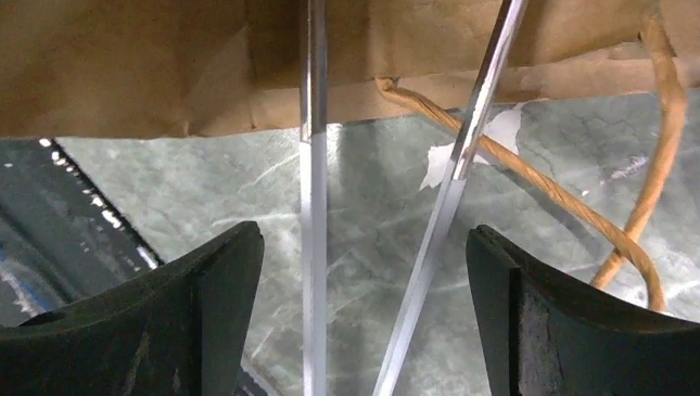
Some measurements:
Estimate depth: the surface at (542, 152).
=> 5.6 in
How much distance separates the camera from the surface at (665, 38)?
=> 4.7 in
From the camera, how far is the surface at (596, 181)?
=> 5.5 in
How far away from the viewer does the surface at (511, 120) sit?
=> 5.6 in
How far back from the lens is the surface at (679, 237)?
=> 5.4 in
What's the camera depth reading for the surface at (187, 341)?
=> 3.8 in
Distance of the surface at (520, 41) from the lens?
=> 5.2 in
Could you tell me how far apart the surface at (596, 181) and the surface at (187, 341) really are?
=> 4.7 in
